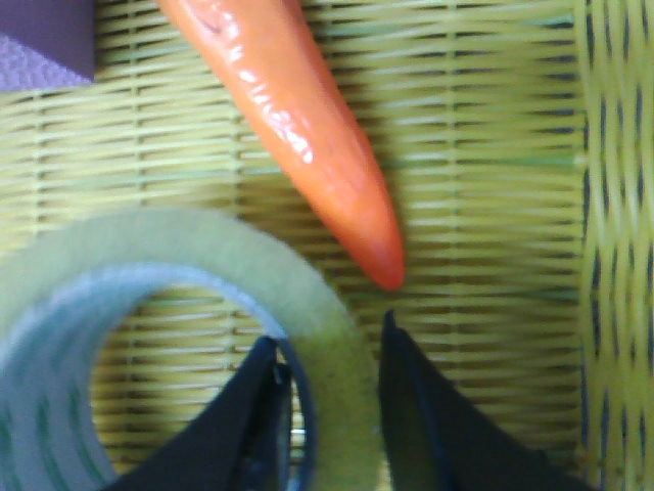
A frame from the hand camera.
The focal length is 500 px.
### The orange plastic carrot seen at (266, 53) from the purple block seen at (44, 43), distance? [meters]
Around 0.065 metres.

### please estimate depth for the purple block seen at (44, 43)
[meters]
Around 0.146 metres.

